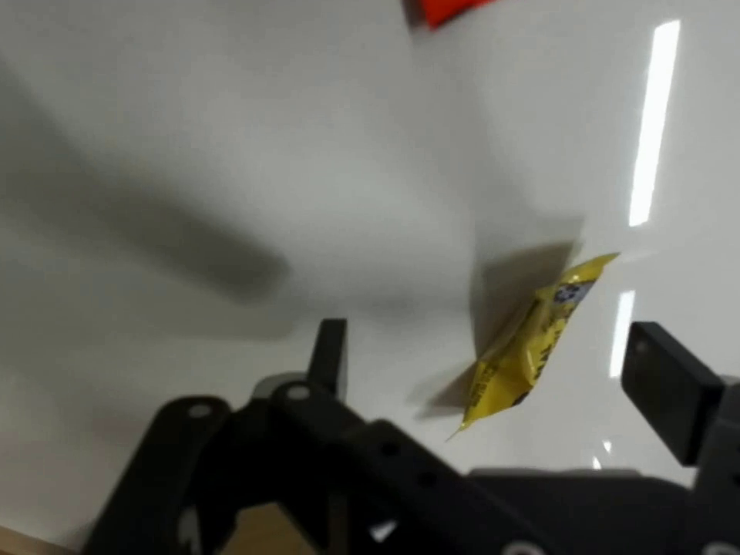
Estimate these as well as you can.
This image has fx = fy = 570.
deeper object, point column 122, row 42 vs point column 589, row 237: Point column 589, row 237.
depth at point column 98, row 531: 8 cm.
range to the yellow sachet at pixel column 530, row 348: 19 cm.
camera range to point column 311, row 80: 12 cm.
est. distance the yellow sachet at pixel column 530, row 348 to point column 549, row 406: 8 cm.
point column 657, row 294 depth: 20 cm.
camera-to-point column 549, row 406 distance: 26 cm.
